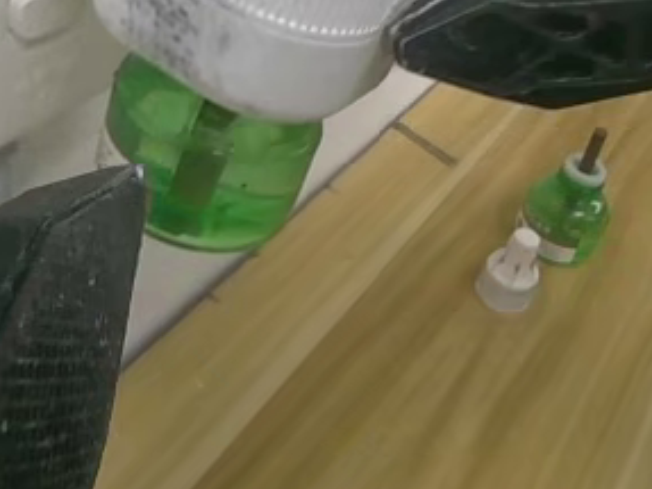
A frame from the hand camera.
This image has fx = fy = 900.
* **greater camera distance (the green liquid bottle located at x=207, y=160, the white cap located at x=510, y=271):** The white cap
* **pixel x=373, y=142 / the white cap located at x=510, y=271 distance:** 12 cm
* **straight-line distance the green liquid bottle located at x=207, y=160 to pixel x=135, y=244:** 4 cm
